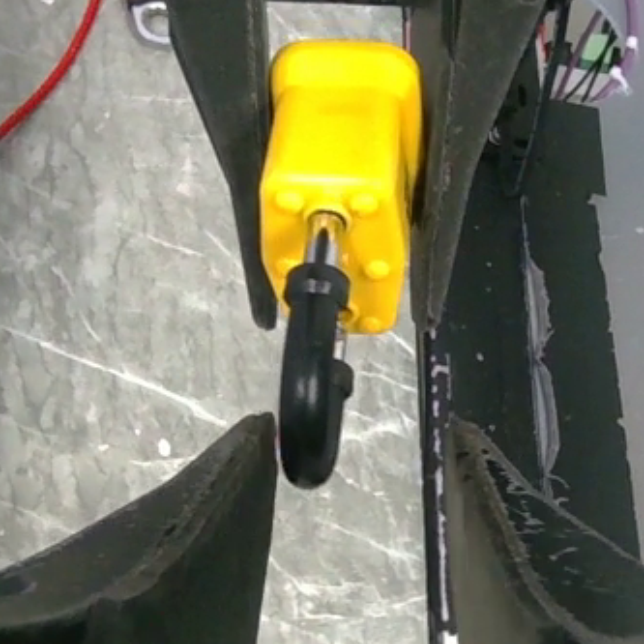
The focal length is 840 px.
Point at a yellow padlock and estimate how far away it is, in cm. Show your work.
Pixel: (343, 153)
Edges: (262, 178), (412, 191)
Size in pixels = √((412 − 262)² + (191 − 178)²) = 151 px
Actual size ≈ 2.6 cm
Distance from the camera = focal length × actual size ÷ size in pixels = 840 × 2.6 ÷ 151 = 14.5 cm
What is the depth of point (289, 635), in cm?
40.4
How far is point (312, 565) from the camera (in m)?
0.42
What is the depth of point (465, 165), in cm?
16.4
